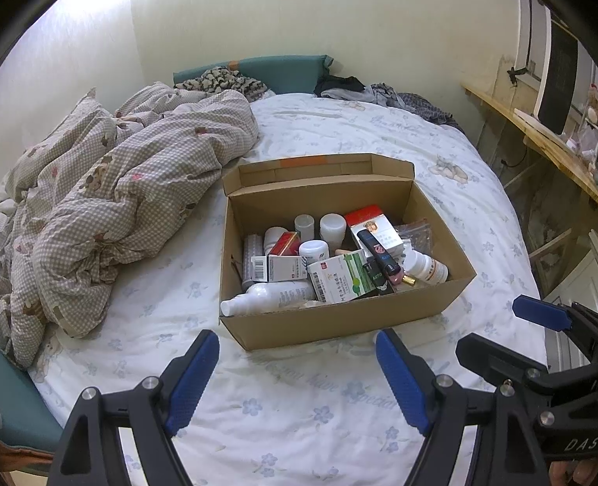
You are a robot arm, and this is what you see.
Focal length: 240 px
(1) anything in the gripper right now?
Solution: No, nothing between the fingers.
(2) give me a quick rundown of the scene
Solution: An open cardboard box full of small bottles, tubs and cartons sits on a bed with a white floral sheet. A crumpled checked duvet is on the left, with more fabric piled at the far end. There's a cluttered wooden shelf or desk on the right, and black gripper parts with blue pads in the foreground.
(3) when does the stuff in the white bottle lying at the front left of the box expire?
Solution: Can't tell the expiry date from this photo.
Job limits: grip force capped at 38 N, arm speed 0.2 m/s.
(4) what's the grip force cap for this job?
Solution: 38 N
(5) How much distance separates the camera from the open cardboard box located at (336, 324), in centimeters? Just the number.
Solution: 25
